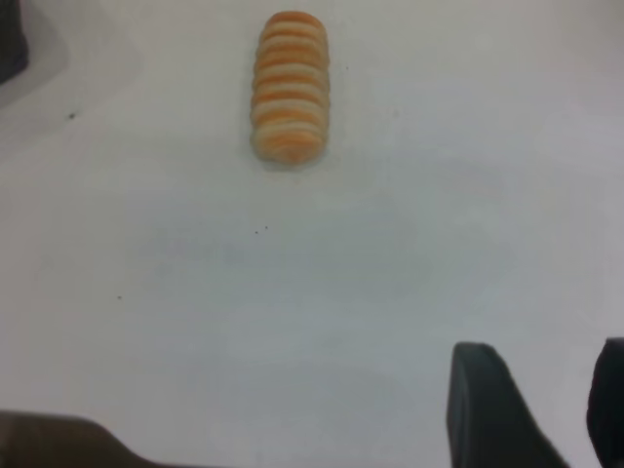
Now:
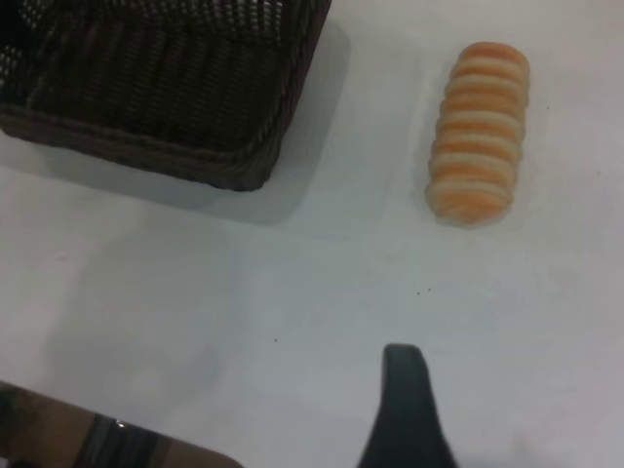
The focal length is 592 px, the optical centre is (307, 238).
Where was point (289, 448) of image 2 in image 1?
[147, 393]
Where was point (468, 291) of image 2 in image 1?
[301, 223]
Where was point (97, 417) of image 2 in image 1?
out of view
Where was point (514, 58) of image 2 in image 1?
[311, 22]
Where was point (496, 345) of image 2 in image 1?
[331, 265]
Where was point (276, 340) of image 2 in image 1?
[123, 295]
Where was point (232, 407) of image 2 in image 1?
[82, 365]
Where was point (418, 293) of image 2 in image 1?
[257, 232]
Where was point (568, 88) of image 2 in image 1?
[361, 52]
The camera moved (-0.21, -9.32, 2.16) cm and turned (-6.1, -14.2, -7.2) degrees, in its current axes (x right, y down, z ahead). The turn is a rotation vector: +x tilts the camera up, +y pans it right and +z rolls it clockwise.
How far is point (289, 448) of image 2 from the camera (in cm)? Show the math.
Match in image 1: (147, 393)
Lens distortion: small
Without the rotation = (147, 393) rotated by (6.1, 14.2, 7.2) degrees = (286, 312)
Parallax in y = 312 − 448 = -136 px
Pixels from centre = 312 − 238 = 74 px
Depth = (focal length × move down − pixels from centre × move ahead) / parallax = (592 × (-9.32) − 74 × 2.16) / (-136) = (-5517.44 − 159.84) / (-136) = -5677.28 / (-136) = 41.7 cm
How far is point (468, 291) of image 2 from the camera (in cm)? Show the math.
Match in image 1: (301, 223)
Lens distortion: small
Without the rotation = (301, 223) rotated by (6.1, 14.2, 7.2) degrees = (457, 167)
Parallax in y = 167 − 291 = -124 px
Pixels from centre = 167 − 238 = -71 px
Depth = (focal length × move down − pixels from centre × move ahead) / parallax = (592 × (-9.32) − (-71) × 2.16) / (-124) = (-5517.44 − (-153.36)) / (-124) = -5364.08 / (-124) = 43.3 cm
